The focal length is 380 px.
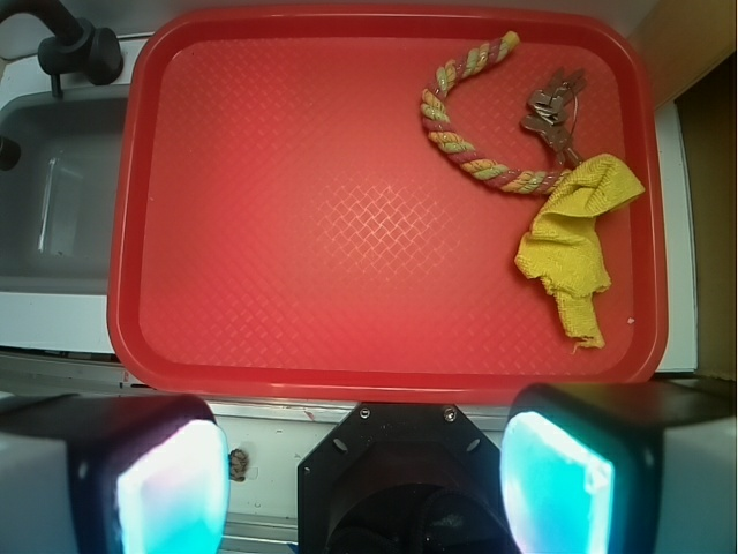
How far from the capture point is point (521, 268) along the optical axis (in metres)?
0.263

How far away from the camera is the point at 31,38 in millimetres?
306

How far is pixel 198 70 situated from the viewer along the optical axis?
303 millimetres

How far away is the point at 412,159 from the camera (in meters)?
0.293

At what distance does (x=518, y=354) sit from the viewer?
0.275 m

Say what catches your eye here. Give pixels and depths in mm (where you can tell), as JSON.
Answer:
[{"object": "black mount", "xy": [397, 473]}, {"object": "rope", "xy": [468, 149]}, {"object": "keys", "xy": [555, 109], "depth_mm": 285}]

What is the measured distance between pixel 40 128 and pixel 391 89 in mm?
303

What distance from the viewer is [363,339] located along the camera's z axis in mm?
280

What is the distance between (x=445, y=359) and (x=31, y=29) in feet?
1.510

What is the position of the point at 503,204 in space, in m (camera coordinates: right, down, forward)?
(0.116, -0.059, 0.286)

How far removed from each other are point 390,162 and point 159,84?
202mm

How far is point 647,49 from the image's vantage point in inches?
10.74

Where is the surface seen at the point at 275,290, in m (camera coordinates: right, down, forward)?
(-0.057, 0.006, 0.285)

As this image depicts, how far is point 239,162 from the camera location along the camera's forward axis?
296 millimetres

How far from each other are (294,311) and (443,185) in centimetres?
14.8
